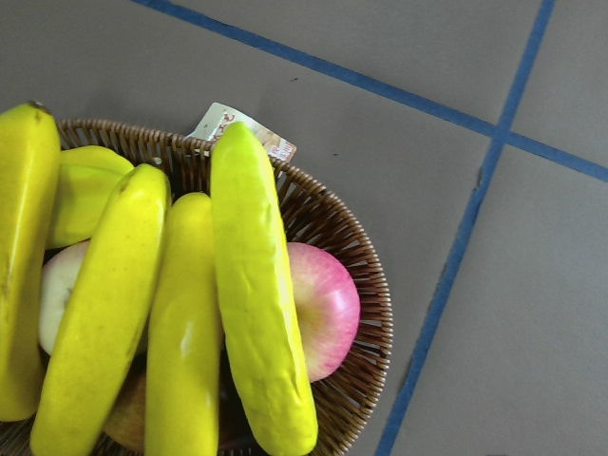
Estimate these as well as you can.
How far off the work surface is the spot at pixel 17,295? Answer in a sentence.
It's 105 mm up.
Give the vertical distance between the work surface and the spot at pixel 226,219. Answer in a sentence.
Its height is 110 mm.
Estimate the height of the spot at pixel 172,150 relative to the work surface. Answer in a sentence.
Its height is 41 mm.
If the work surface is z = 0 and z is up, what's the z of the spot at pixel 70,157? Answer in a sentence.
It's 66 mm up.
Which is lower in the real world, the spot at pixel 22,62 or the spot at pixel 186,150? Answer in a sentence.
The spot at pixel 22,62 is lower.
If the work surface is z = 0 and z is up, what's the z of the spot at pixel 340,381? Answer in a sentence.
It's 26 mm up.
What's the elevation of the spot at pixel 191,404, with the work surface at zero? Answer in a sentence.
Its height is 104 mm.
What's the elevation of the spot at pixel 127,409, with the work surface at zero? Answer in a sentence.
It's 87 mm up.
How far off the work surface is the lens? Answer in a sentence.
It's 323 mm up.
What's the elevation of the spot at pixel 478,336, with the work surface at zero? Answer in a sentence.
It's 0 mm up.
